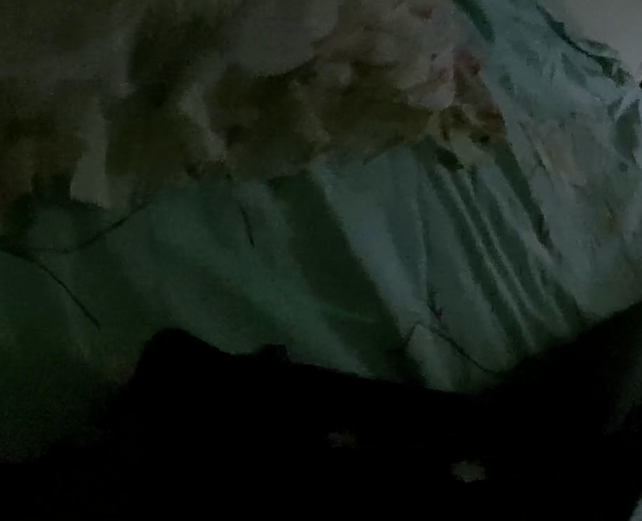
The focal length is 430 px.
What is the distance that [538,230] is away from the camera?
1.006 feet

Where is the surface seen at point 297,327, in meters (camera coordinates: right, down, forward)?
(-0.009, 0.027, 0.175)

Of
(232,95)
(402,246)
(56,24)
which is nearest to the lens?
(56,24)

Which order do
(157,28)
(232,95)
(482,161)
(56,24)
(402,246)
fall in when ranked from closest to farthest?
(56,24) → (157,28) → (232,95) → (402,246) → (482,161)

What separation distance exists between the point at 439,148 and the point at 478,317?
11.3cm

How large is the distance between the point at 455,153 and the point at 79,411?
0.266m

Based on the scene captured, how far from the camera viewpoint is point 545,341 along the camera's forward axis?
0.256 metres

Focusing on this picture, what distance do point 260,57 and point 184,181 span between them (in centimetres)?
7.1

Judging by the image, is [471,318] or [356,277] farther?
[471,318]

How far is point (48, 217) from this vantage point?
0.142m

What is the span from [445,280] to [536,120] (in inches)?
11.15

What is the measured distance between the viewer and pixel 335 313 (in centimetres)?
18.6

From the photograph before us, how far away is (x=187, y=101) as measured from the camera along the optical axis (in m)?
0.182

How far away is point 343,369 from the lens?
17.7 cm

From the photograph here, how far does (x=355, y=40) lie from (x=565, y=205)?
26.4 centimetres

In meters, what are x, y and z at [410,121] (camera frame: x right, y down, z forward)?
(0.059, -0.085, 0.260)

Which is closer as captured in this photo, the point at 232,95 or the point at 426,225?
the point at 232,95

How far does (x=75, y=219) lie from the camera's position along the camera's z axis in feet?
0.485

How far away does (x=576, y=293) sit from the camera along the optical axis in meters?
0.296

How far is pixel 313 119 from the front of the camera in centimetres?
21.5

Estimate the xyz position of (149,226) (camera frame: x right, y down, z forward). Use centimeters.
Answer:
(-6.8, -1.4, 16.3)

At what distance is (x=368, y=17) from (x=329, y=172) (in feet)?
0.303

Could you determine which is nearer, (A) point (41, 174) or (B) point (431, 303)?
(A) point (41, 174)
